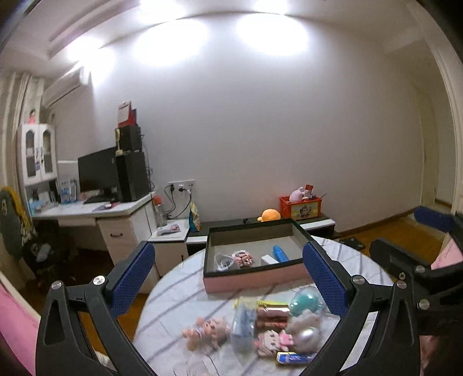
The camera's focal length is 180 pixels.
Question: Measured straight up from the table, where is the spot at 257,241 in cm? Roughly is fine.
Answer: 0

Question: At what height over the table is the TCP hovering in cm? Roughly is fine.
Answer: 23

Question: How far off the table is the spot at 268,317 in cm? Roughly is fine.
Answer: 3

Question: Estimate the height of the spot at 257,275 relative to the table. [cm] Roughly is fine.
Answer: 3

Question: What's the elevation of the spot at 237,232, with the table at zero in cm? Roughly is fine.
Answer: 3

